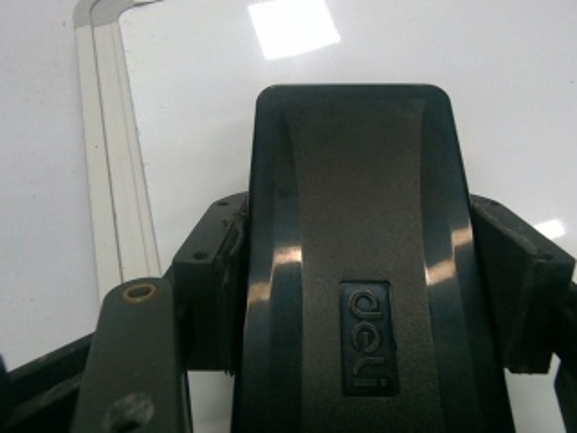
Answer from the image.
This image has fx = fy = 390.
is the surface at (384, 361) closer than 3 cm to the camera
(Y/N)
N.
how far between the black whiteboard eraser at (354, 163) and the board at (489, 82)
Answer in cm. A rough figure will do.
9
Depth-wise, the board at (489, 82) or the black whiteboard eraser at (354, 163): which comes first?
black whiteboard eraser
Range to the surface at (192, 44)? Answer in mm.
161
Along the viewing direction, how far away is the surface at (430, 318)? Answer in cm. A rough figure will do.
7
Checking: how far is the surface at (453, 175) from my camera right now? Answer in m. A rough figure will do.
0.09
